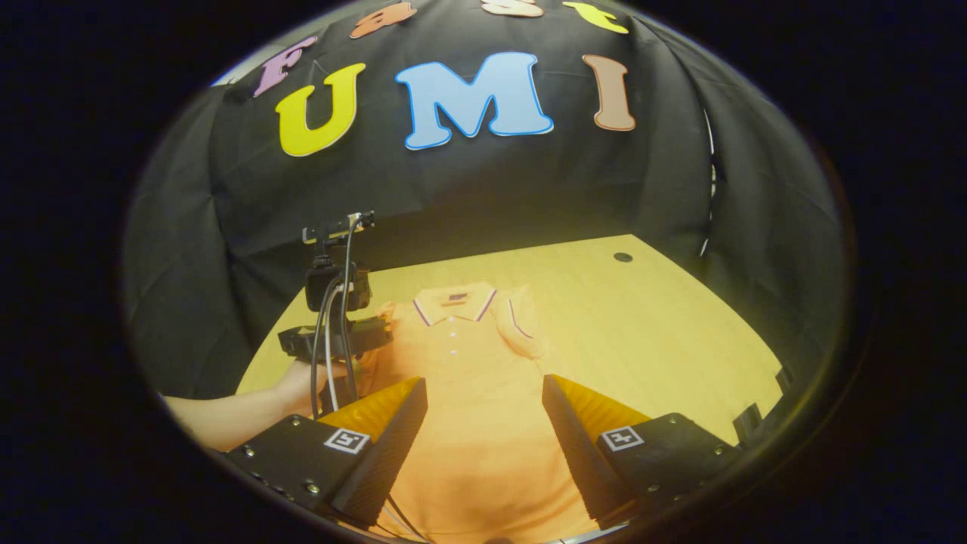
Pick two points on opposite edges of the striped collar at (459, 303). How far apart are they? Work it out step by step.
Real span ~ 15.6 cm
Opposite edges: (416, 310), (492, 299)
Span in the image = sqrt((492 - 416)**2 + (310 - 299)**2) = 77 px
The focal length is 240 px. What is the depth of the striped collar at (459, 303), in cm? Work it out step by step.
Distance = focal length * real span / span in the image = 240 * 15.6 / 77 = 48.6 cm
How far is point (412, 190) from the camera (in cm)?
53.5
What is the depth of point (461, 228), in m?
0.617
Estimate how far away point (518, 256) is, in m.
0.647
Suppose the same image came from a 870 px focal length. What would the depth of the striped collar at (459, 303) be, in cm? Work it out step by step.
Distance = focal length * real span / span in the image = 870 * 15.6 / 77 = 176.3 cm
